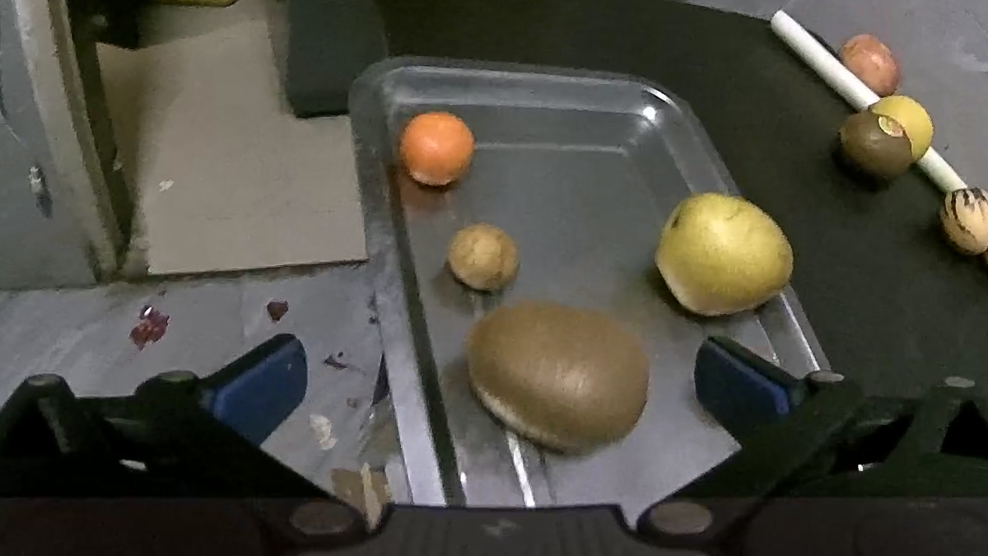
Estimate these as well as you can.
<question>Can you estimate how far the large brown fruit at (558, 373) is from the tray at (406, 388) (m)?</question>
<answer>0.052 metres</answer>
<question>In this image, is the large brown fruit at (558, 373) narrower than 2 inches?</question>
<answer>No</answer>
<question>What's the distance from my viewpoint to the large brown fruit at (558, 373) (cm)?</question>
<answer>19.2 centimetres</answer>
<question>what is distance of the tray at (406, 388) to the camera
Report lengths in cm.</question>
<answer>20.0 centimetres</answer>
